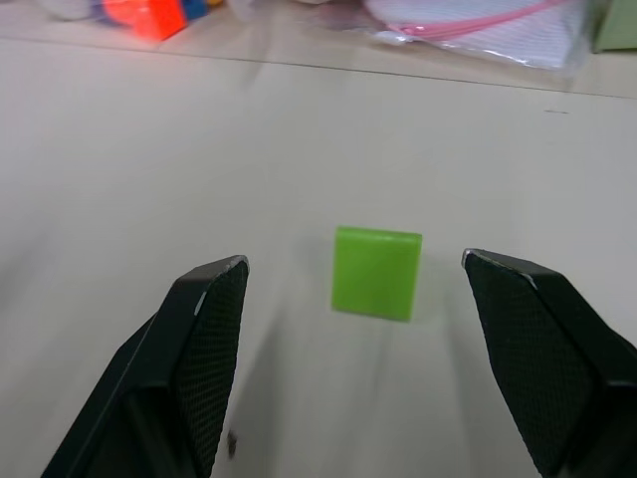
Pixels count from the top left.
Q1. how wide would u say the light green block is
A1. 2.8 centimetres

